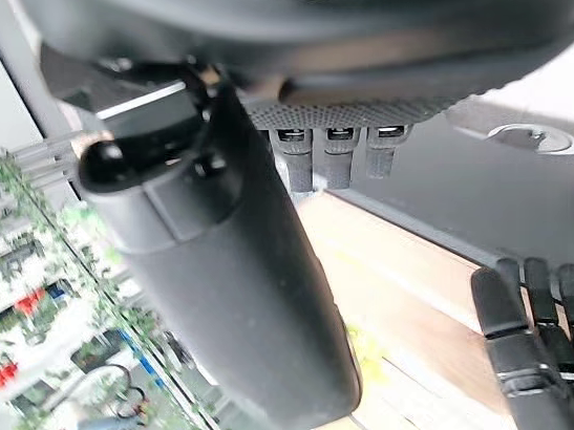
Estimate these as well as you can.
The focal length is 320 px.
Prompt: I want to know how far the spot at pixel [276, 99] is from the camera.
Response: 6.6 cm

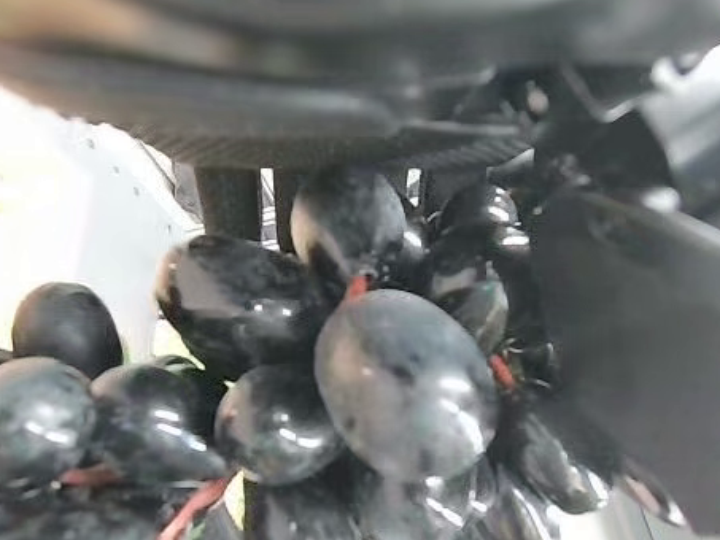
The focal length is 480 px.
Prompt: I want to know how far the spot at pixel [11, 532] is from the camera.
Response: 5.0 cm

